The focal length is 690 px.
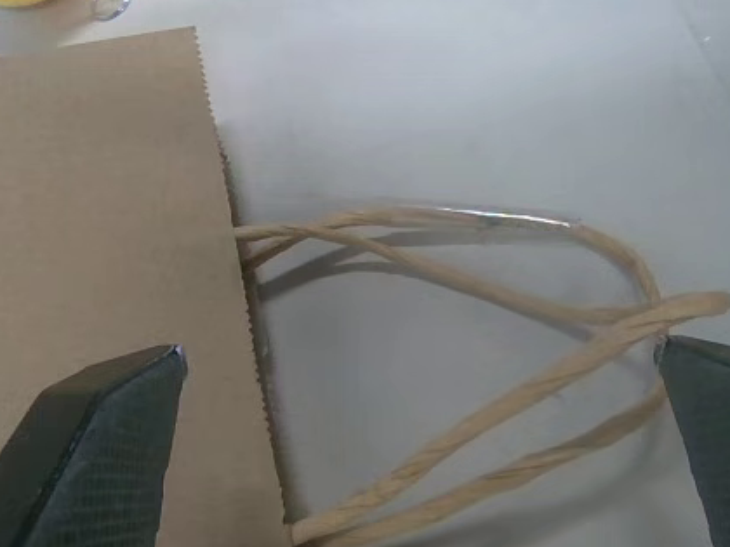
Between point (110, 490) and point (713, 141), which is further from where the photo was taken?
point (713, 141)

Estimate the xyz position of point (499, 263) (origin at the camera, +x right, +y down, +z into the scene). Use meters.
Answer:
(0.031, -0.002, 0.158)

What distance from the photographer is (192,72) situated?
172mm

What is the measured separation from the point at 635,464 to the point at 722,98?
0.295 ft

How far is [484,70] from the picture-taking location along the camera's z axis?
7.26 inches

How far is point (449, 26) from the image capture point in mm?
195

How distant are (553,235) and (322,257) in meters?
0.056

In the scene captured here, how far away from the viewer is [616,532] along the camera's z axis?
123 millimetres

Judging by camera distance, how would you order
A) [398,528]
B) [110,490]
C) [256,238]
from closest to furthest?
1. [110,490]
2. [398,528]
3. [256,238]

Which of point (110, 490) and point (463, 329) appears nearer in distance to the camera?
point (110, 490)

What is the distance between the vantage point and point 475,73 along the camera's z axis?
18.5cm

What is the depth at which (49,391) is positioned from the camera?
0.252 ft

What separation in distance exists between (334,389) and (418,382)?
0.76 inches

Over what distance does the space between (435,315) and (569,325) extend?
0.030m

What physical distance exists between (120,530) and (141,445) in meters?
0.011

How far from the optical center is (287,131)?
7.74 inches

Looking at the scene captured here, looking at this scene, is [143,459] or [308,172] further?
[308,172]

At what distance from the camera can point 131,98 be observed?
0.545ft

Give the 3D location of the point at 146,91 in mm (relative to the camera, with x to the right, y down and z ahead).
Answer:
(-52, -44, 168)

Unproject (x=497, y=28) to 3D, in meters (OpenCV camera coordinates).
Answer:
(0.036, -0.066, 0.189)

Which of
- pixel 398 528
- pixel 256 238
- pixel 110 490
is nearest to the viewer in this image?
pixel 110 490

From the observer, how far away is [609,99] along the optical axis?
16.9 centimetres

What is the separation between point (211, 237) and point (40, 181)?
40mm
